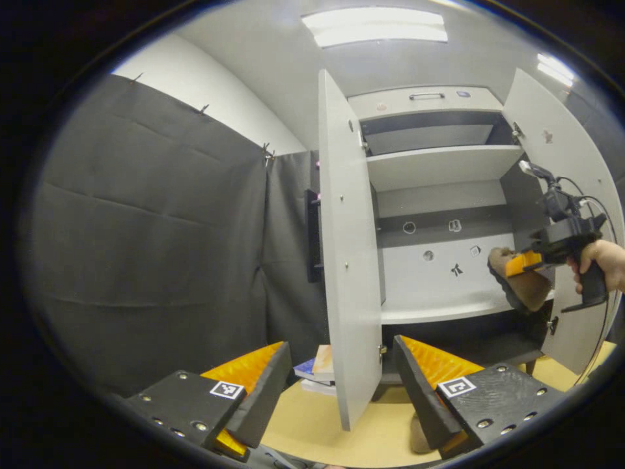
<question>Find which of the surface at (323, 116) and the surface at (316, 176) lies farther from the camera.</question>
<answer>Farther: the surface at (316, 176)</answer>
<question>What is the distance between the camera and the surface at (459, 243)?</question>
<answer>22.3 in, roughly.</answer>
<question>What's the length of the vector from the surface at (243, 270) to the surface at (316, 176)?</question>
<answer>Estimated: 30.4 in.</answer>
<question>I want to know how far the surface at (301, 235) is from the camera.</question>
<answer>The camera is 46.6 in from the surface at (301, 235).</answer>
<question>What depth would a depth sensor at the camera report for the surface at (418, 283)?</question>
<answer>The surface at (418, 283) sits about 23.9 in away.</answer>
<question>What's the z-distance of the surface at (243, 270) from the camera?</question>
<answer>The depth is 41.3 in.</answer>
<question>quick q: the surface at (273, 266) under 69 in from the cam?</question>
<answer>Yep</answer>
